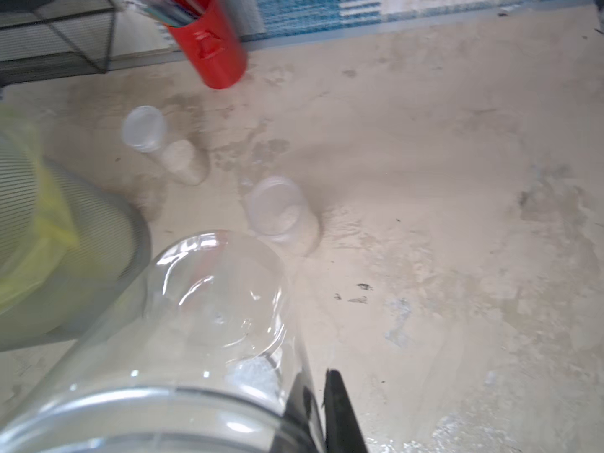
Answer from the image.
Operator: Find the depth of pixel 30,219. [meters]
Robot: That's 0.283m.
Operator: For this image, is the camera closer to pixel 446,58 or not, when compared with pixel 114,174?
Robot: yes
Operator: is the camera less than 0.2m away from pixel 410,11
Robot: no
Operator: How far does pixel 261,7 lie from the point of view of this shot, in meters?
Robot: I'd estimate 0.506m.
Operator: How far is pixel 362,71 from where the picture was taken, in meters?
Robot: Estimated at 0.473m.
